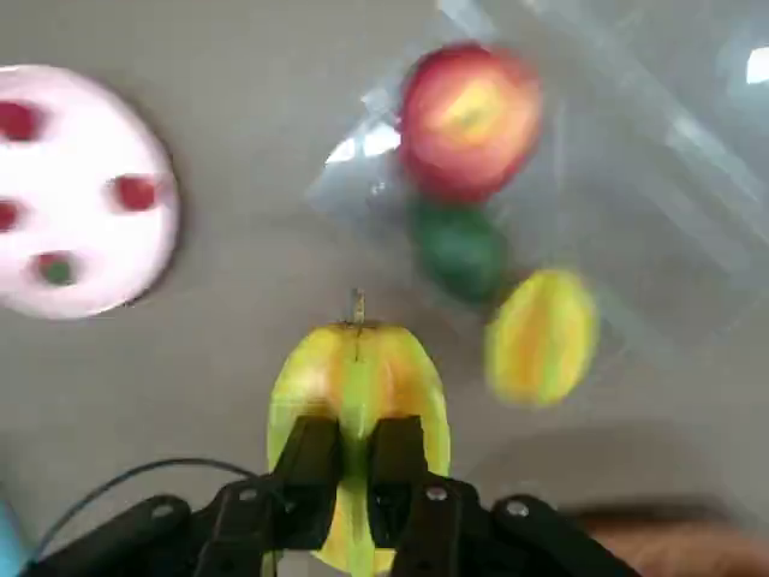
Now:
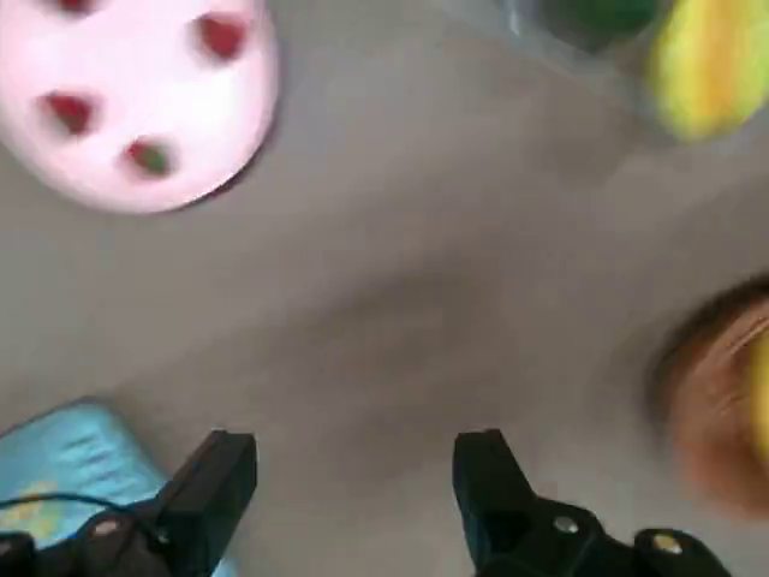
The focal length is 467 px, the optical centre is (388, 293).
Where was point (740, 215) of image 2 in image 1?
[575, 448]
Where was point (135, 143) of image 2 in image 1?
[47, 253]
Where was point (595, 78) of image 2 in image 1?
[460, 304]
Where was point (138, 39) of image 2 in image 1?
[68, 173]
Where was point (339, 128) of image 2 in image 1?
[225, 284]
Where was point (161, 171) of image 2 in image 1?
[60, 280]
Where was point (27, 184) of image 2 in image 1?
out of view
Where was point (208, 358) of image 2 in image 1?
[74, 434]
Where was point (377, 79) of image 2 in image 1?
[266, 255]
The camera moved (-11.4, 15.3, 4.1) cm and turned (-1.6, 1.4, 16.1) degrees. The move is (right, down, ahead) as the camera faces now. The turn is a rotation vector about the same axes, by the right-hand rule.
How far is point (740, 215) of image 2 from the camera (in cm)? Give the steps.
Match in image 1: (575, 448)
Lens distortion: small
With the camera's turn undone = (575, 448) rotated by (1.6, -1.4, -16.1) degrees = (594, 377)
Disparity in y = 377 - 215 = 162 px
Pixels from centre = 377 - 293 = 84 px
Depth = (focal length × move down - pixels from centre × move ahead) / disparity = (467 × 15.3 - 84 × 4.1) / 162 = (7145.1 - 344.4) / 162 = 6800.7 / 162 = 42.0 cm
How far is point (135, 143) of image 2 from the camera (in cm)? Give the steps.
Match in image 1: (47, 253)
Lens distortion: small
With the camera's turn undone = (47, 253) rotated by (1.6, -1.4, -16.1) degrees = (30, 339)
Disparity in y = 339 - 143 = 196 px
Pixels from centre = 339 - 293 = 46 px
Depth = (focal length × move down - pixels from centre × move ahead) / disparity = (467 × 15.3 - 46 × 4.1) / 196 = (7145.1 - 188.6) / 196 = 6956.5 / 196 = 35.5 cm
